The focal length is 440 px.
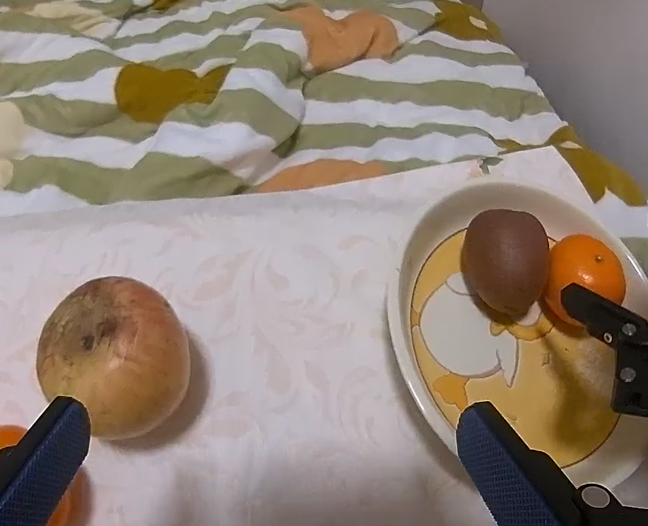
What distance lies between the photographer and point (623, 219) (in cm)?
45.1

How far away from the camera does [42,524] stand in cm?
6.7

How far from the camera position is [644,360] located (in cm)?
14.6

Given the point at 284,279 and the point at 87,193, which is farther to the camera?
the point at 87,193

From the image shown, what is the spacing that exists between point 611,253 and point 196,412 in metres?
0.255

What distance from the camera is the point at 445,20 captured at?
846mm

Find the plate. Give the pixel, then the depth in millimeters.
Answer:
[402, 297], 215 millimeters

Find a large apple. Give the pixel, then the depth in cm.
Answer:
(112, 356), 14.9 cm

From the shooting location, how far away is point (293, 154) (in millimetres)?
561

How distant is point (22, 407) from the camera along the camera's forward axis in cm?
18.3

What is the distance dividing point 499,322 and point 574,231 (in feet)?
0.316

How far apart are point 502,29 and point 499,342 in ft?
3.768

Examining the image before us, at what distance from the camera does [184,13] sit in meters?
0.776

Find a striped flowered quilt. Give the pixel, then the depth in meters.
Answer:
[173,79], 0.578 meters

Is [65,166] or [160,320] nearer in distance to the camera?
[160,320]

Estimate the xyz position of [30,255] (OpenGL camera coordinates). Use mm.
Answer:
(-186, 6, -233)

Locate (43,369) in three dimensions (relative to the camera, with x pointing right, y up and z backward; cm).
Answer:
(-11.6, -4.4, -15.1)

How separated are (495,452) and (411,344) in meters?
0.124

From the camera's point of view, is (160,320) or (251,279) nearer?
(160,320)

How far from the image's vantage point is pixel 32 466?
6.8cm
